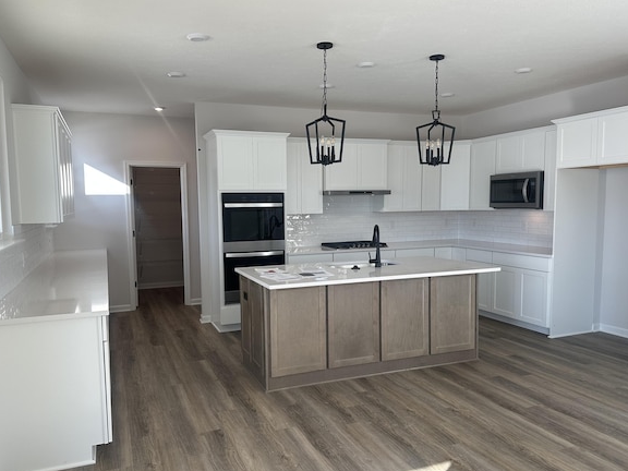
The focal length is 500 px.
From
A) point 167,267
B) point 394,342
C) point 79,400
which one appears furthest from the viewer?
point 167,267

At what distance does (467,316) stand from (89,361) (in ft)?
10.8

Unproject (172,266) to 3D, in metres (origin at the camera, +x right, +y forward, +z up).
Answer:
(-2.60, 9.06, -0.57)

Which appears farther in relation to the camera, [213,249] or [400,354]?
[213,249]

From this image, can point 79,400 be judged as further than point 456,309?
No

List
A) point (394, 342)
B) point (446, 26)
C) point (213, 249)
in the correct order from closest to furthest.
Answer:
point (446, 26) → point (394, 342) → point (213, 249)

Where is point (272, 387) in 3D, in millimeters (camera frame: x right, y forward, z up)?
(-342, 4000, -1237)

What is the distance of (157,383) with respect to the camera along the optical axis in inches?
165

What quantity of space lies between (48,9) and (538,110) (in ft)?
17.8

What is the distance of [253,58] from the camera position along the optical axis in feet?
13.9

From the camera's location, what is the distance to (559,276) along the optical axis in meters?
5.39

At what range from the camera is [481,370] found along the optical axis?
4.48 metres

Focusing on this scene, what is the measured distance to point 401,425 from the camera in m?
3.37

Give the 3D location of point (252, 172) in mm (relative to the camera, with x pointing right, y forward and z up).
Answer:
(-711, 5698, 721)

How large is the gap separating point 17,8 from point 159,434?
2.88 meters

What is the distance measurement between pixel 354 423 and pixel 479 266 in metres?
2.05

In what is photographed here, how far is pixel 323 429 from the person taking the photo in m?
3.33

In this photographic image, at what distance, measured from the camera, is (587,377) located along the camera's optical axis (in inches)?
168

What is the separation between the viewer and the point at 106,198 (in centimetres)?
688

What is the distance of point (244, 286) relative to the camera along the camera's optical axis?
4472mm

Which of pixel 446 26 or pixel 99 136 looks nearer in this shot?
pixel 446 26

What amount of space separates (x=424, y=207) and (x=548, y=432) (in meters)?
4.07

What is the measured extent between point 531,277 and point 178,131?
5.15m
